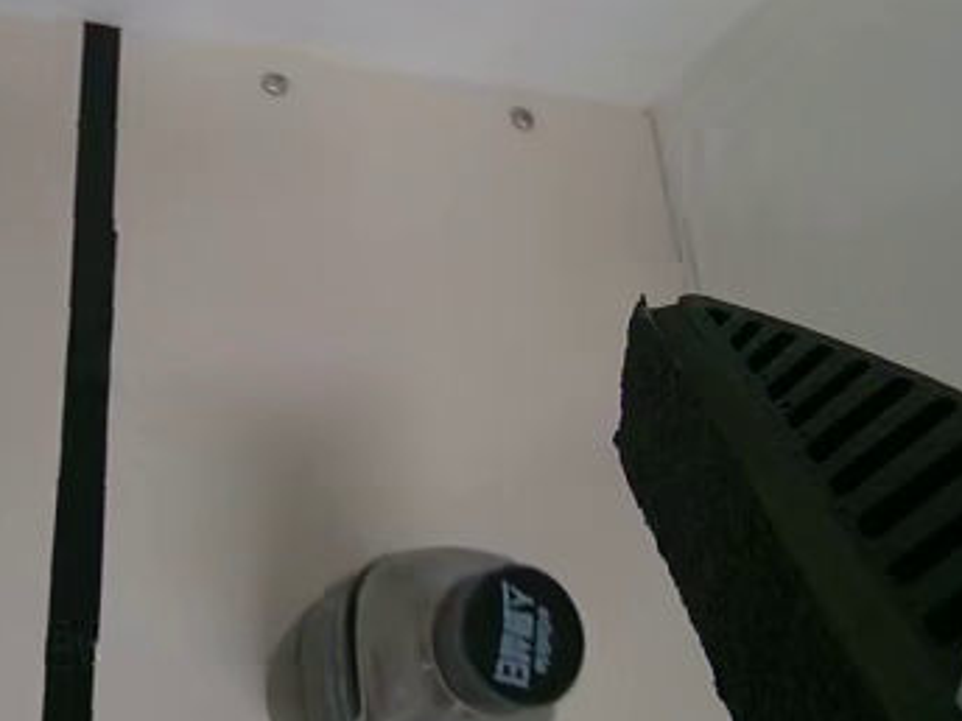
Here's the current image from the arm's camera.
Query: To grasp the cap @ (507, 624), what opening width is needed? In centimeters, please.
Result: 4.1 cm
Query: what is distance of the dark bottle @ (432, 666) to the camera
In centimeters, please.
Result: 31.6 cm
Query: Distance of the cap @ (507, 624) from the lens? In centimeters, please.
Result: 30.3 cm
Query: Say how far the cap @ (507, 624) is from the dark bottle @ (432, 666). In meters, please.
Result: 0.028 m
